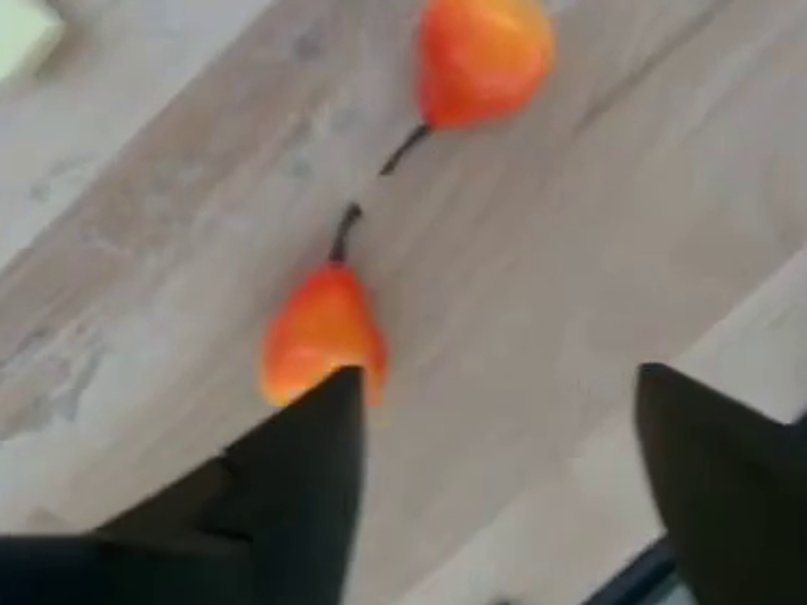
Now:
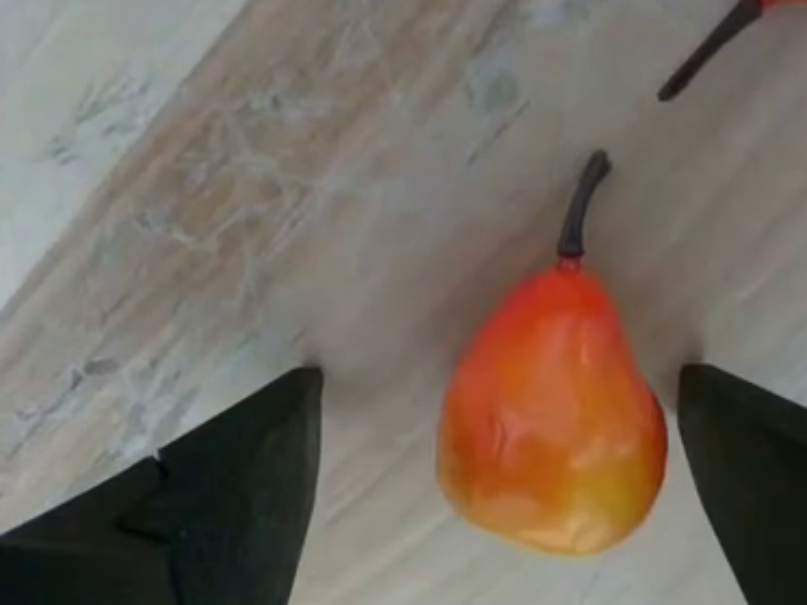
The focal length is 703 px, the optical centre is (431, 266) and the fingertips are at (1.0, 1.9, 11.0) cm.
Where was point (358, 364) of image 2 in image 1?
[216, 328]
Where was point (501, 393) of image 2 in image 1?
[297, 336]
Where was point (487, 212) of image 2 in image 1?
[294, 235]
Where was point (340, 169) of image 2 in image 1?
[210, 207]
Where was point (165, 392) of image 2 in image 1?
[86, 350]
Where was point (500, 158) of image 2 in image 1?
[301, 205]
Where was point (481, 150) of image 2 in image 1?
[291, 199]
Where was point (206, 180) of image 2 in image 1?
[127, 211]
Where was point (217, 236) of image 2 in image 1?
[131, 246]
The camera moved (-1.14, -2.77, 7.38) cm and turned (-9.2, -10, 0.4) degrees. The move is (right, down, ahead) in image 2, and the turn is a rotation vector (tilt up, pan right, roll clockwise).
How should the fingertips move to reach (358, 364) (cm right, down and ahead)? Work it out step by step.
In image 1: (216, 328)
Lens distortion: small
Without the rotation = (216, 328) rotated by (9.2, 10, -0.4) degrees = (345, 215)
Parallax in y = 215 − 364 = -149 px
Pixels from centre = 215 − 266 = -51 px
Depth = (focal length × move down − pixels from centre × move ahead) ÷ parallax = (703 × (-2.77) − (-51) × 7.38) ÷ (-149) = (-1947.31 − (-376.38)) ÷ (-149) = -1570.93 ÷ (-149) = 10.5 cm
Right of the camera = (x − centre x) × depth ÷ focal length = (358 − 431) × 10.5 ÷ 703 = -1.1 cm
Down from the camera = (y − centre y) × depth ÷ focal length = (364 − 266) × 10.5 ÷ 703 = 1.5 cm
Offset = (right, down, depth) − fingertips = (-1.1, 1.5, 10.5) − (1.0, 1.9, 11.0) = (-2.1, -0.4, -0.5) cm
Between the fingers? maybe
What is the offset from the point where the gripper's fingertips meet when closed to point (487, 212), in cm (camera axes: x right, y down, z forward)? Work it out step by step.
In image 1: (294, 235)
Lens distortion: small
Without the rotation = (294, 235) rotated by (9.2, 10, -0.4) degrees = (417, 122)
Parallax in y = 122 − 212 = -90 px
Pixels from centre = 122 − 266 = -144 px
Depth = (focal length × move down − pixels from centre × move ahead) ÷ parallax = (703 × (-2.77) − (-144) × 7.38) ÷ (-90) = (-1947.31 − (-1062.72)) ÷ (-90) = -884.59 ÷ (-90) = 9.8 cm
Right of the camera = (x − centre x) × depth ÷ focal length = (487 − 431) × 9.8 ÷ 703 = 0.8 cm
Down from the camera = (y − centre y) × depth ÷ focal length = (212 − 266) × 9.8 ÷ 703 = -0.8 cm
Offset = (right, down, depth) − fingertips = (0.8, -0.8, 9.8) − (1.0, 1.9, 11.0) = (-0.2, -2.7, -1.2) cm
Between the fingers? no
